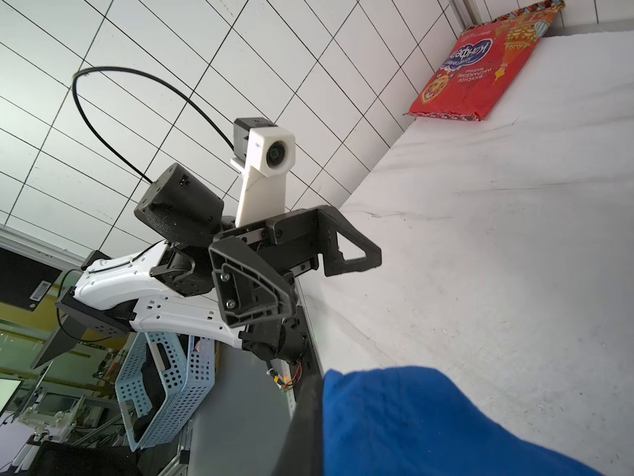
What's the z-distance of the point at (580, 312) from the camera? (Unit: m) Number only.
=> 0.282
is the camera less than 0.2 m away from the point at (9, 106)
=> no
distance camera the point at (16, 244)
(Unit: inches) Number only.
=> 24.0
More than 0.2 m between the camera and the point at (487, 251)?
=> yes
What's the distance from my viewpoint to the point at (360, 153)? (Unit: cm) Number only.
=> 74.1
